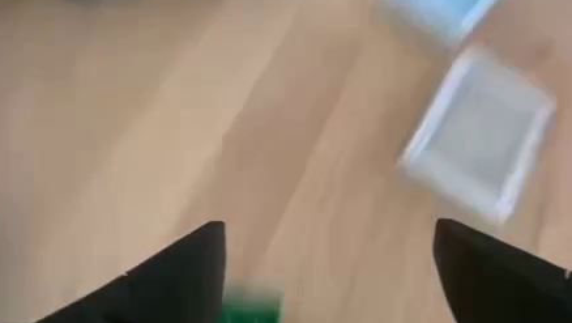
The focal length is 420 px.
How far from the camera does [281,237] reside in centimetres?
22.7

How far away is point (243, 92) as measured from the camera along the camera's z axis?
25.7cm

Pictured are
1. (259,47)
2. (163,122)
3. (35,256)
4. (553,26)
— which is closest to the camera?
(35,256)

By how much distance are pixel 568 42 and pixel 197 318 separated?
35.6cm

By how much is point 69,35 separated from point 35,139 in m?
0.069

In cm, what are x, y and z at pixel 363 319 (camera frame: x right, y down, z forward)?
(4.0, 8.1, 21.8)

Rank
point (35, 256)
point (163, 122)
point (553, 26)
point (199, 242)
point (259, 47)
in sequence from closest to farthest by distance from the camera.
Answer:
point (199, 242), point (35, 256), point (163, 122), point (259, 47), point (553, 26)

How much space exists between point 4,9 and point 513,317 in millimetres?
299

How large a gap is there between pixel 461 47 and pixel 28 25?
0.932ft

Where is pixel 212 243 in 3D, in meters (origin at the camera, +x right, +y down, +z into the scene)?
(-0.016, 0.018, 0.093)

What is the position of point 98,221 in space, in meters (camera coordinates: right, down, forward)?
(-0.095, 0.031, 0.215)

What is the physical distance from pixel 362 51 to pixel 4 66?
8.54 inches

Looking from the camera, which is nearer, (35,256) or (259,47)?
(35,256)

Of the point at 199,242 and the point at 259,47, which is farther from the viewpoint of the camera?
the point at 259,47

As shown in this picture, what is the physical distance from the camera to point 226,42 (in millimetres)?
269

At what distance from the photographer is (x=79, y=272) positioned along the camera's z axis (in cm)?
20.4

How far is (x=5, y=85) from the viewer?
0.768 ft

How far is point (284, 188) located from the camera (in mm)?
238

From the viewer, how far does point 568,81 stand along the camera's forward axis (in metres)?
0.305

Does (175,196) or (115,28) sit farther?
(115,28)

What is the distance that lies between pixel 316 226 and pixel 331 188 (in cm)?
2.4

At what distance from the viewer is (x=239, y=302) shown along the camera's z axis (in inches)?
8.25

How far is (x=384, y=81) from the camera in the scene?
0.911 ft
